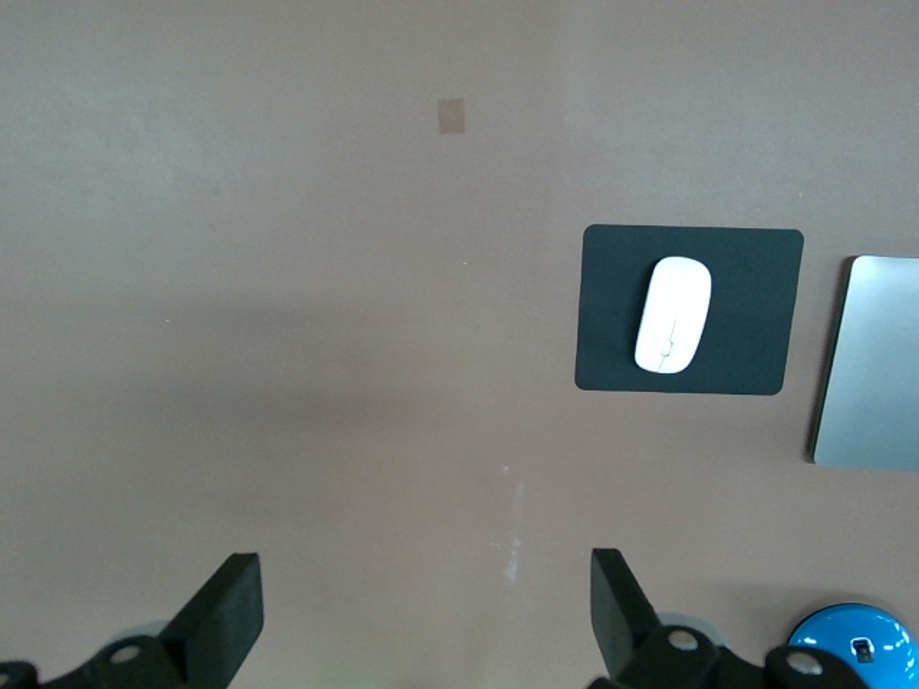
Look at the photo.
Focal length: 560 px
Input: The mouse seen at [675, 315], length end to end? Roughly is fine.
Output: 11 centimetres
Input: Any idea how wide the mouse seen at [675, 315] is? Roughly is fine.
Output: 6 centimetres
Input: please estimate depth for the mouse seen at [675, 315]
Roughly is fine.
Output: 52 centimetres
